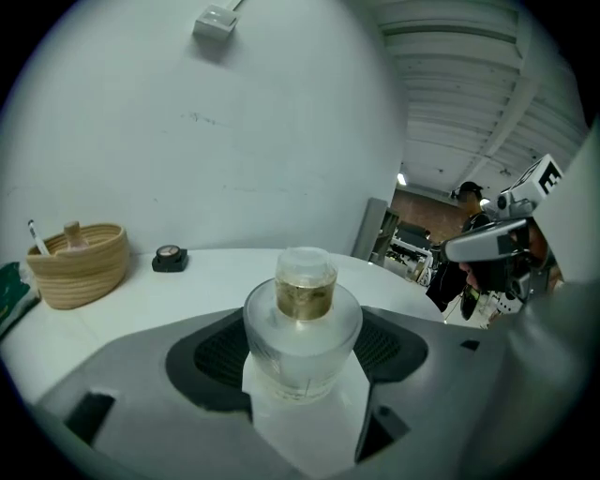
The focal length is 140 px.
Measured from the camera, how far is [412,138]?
77.77 inches

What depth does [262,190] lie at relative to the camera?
15.72 inches

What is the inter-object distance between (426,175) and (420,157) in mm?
1079

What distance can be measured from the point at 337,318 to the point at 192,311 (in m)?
0.22

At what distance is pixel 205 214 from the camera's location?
31.0cm

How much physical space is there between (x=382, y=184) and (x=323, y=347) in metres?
1.37

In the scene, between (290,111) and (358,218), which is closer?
(290,111)

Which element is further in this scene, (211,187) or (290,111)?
(290,111)

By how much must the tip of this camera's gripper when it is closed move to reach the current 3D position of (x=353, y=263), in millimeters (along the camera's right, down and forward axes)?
(178, 33, 362)

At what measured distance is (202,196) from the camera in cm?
29.0

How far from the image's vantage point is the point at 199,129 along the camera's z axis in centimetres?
22.4

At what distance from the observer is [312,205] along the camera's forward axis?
57.8 cm

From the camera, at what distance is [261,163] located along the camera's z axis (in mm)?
363

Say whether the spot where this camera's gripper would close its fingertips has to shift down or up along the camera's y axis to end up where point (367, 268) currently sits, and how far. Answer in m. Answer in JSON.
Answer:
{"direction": "down", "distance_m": 0.048}

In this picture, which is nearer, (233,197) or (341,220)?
(233,197)

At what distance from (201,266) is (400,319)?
0.34 meters

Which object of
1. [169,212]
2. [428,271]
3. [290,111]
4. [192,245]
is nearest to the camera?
[169,212]

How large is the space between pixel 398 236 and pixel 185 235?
11.570 ft

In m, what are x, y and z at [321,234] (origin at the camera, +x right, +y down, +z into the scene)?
(0.103, -0.022, 0.698)

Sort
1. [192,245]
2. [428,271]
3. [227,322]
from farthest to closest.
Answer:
1. [428,271]
2. [192,245]
3. [227,322]

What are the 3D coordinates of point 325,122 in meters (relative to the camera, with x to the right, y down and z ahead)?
(0.098, -0.452, 0.450)

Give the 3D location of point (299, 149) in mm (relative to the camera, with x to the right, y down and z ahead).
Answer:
(-3, -303, 429)

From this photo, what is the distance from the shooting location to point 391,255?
282.6 centimetres

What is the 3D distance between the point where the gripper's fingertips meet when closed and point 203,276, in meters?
0.25

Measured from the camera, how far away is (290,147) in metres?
0.40

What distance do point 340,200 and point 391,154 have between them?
36.93 inches

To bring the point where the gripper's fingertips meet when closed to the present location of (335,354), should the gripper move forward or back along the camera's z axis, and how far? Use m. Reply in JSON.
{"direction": "back", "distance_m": 0.043}
